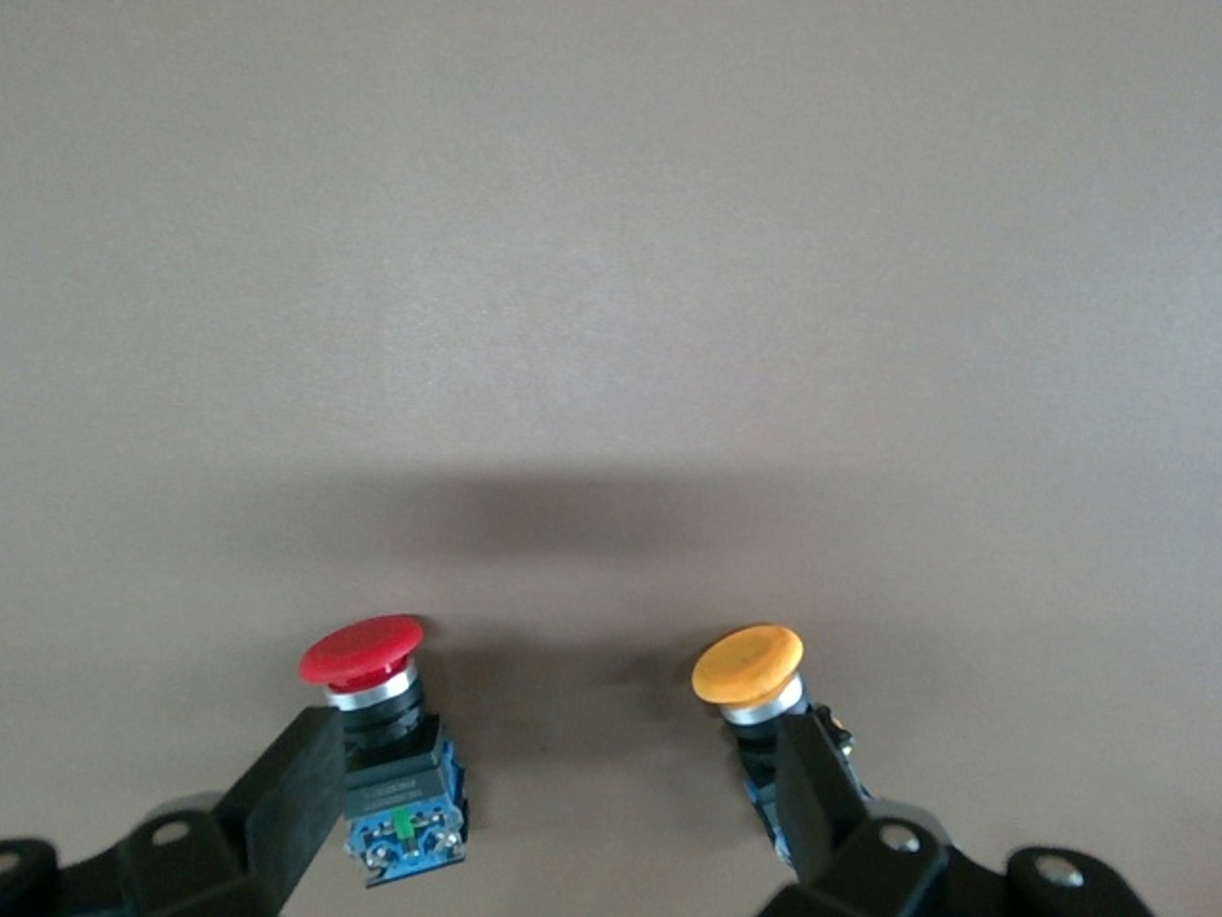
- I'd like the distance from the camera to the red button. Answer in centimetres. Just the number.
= 23.0
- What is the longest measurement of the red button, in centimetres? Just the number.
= 3.8
